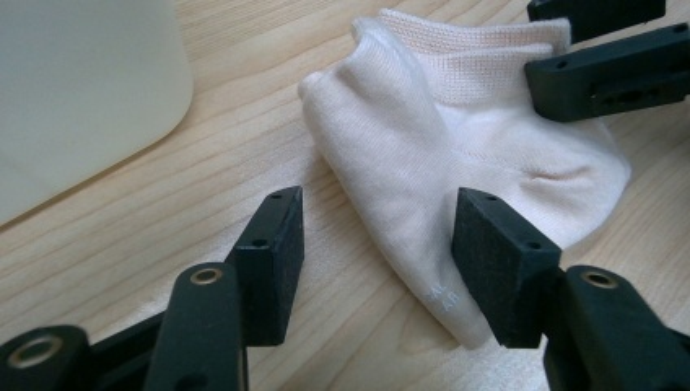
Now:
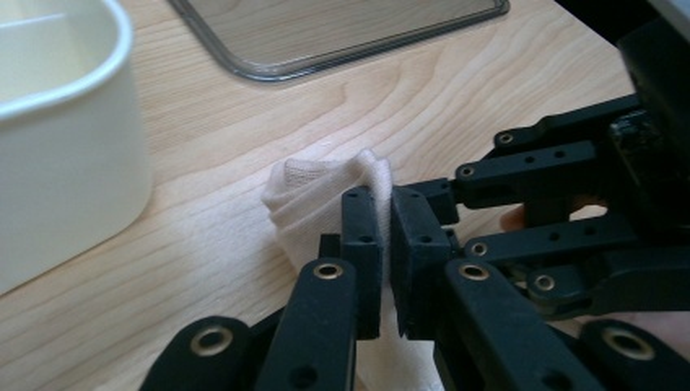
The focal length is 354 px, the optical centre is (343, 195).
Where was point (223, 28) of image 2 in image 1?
out of view
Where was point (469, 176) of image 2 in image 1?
moved
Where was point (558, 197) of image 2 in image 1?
moved
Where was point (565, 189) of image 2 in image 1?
moved
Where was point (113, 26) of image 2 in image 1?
out of view
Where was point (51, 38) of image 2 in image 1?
out of view
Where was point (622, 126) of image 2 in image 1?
out of view
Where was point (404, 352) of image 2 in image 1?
hidden
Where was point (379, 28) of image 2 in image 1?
out of view
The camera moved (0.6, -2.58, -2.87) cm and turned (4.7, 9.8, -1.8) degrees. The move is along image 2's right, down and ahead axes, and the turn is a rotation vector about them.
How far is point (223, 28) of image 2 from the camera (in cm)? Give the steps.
Match in image 1: out of view, so can't triangulate
Depth ≈ 21.4 cm
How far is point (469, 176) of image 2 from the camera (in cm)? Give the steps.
Match in image 1: it moved, so can't triangulate
Depth ≈ 14.1 cm
